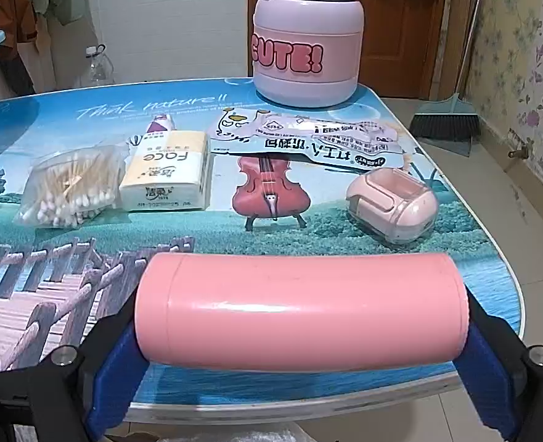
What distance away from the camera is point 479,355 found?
0.078 meters

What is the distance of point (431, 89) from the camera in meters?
1.649

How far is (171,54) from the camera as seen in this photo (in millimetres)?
1549

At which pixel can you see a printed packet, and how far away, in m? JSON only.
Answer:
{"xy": [313, 136], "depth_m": 0.271}

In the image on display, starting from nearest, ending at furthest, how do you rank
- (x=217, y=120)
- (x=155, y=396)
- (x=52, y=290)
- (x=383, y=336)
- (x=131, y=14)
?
(x=383, y=336), (x=155, y=396), (x=52, y=290), (x=217, y=120), (x=131, y=14)

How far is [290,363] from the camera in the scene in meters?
0.089

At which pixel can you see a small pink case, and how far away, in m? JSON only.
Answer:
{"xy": [393, 207], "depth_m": 0.179}

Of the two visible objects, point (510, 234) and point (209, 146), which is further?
point (510, 234)

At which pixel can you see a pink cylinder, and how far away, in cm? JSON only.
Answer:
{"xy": [301, 309], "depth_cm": 8.8}

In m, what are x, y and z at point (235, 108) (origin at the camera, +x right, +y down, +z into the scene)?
(-0.033, -0.097, 0.319)

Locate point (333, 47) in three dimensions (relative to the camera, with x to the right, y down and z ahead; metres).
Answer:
(0.051, -0.144, 0.288)

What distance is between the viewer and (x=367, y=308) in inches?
3.42

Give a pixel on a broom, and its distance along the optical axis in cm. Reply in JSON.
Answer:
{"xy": [449, 115], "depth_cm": 130.9}

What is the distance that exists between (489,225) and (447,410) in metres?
0.623

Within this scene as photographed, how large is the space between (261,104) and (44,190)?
215 mm

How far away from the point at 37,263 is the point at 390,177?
198 mm

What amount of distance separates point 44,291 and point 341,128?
0.227 meters

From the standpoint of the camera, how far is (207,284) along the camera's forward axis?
0.093m

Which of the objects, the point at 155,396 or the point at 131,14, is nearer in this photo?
the point at 155,396

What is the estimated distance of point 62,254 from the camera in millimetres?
183

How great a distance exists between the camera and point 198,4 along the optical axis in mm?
1404
